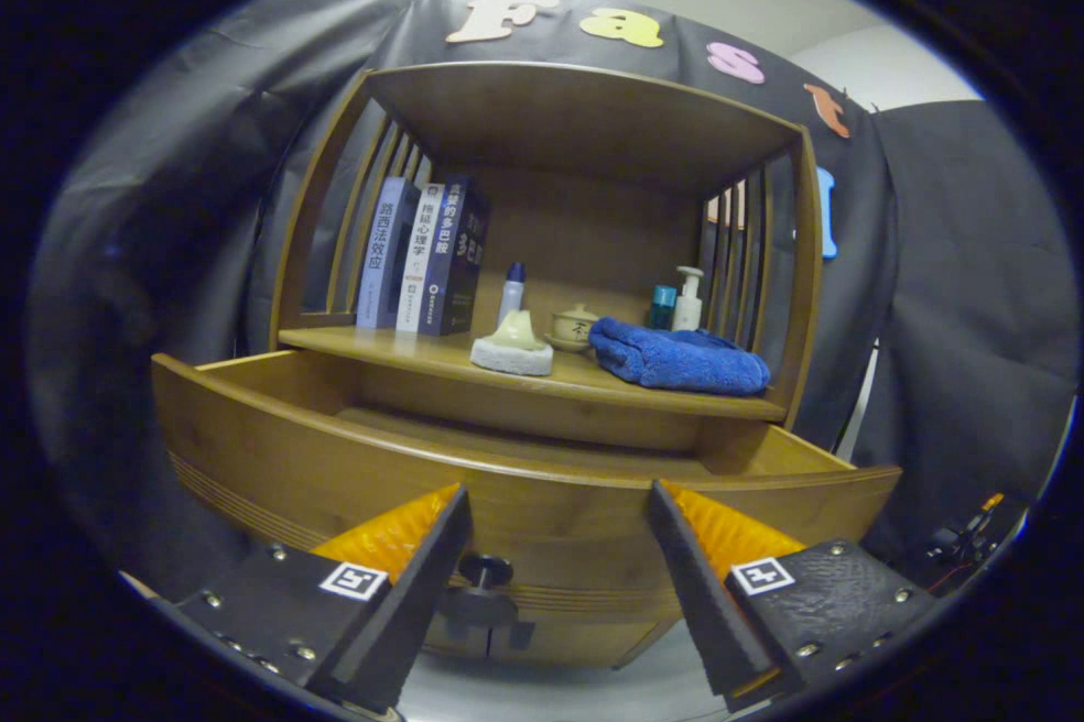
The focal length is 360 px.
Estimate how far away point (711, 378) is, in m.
0.335
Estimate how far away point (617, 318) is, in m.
0.648
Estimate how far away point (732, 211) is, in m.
0.483
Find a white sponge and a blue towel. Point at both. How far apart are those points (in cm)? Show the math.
White sponge: at (497, 358), depth ≈ 30.4 cm
Blue towel: at (654, 358), depth ≈ 32.5 cm
Difference in the image plane ≈ 14.1 cm
Depth difference = 32.5 − 30.4 = 2.1 cm
Straight-line distance = √(difference in the image plane² + depth difference²) = √(14.1² + 2.1²) = 14.3 cm
